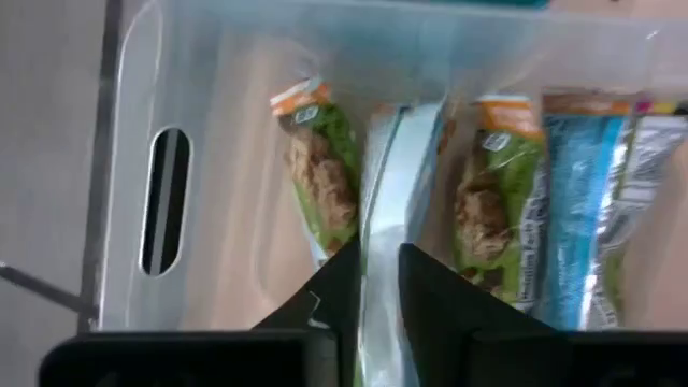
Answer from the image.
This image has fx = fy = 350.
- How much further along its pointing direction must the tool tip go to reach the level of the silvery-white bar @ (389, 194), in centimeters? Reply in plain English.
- The approach-axis offset between the TCP and the silvery-white bar @ (389, 194) is 0.8 centimeters.
